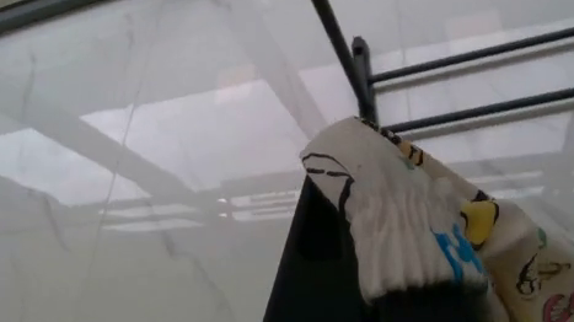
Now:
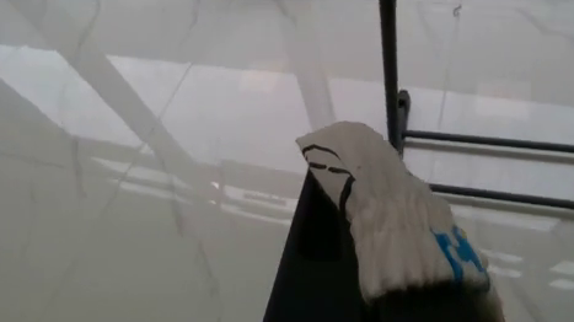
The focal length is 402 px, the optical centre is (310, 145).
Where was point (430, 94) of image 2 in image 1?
[385, 32]
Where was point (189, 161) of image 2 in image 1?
[164, 181]
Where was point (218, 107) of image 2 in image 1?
[177, 118]
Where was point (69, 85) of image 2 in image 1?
[26, 146]
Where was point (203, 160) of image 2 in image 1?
[177, 175]
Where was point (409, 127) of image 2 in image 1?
[374, 72]
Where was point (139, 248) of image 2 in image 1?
[137, 285]
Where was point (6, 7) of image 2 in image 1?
out of view
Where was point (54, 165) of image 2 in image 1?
[31, 230]
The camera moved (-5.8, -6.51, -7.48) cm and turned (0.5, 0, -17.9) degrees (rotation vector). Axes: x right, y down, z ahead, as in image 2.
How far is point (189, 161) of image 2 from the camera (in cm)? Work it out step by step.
Same point in image 1: (164, 181)
Lens distortion: small
Without the rotation = (164, 181) rotated by (-0.5, 0, 17.9) degrees = (159, 138)
Parallax in x = 159 − 189 = -30 px
Pixels from centre = 159 − 310 = -151 px
Depth = (focal length × move right − pixels from centre × move ahead) / parallax = (402 × (-5.8) − (-151) × (-7.48)) / (-30) = (-2331.6 − 1129.48) / (-30) = -3461.08 / (-30) = 115.4 cm
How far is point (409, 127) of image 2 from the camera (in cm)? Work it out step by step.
Same point in image 1: (374, 72)
Lens distortion: small
Without the rotation = (374, 72) rotated by (-0.5, 0, 17.9) degrees = (393, 99)
Parallax in y = 99 − 127 = -28 px
Pixels from centre = 99 − 145 = -46 px
Depth = (focal length × move down − pixels from centre × move ahead) / parallax = (402 × (-6.51) − (-46) × (-7.48)) / (-28) = (-2617.02 − 344.08) / (-28) = -2961.1 / (-28) = 105.8 cm
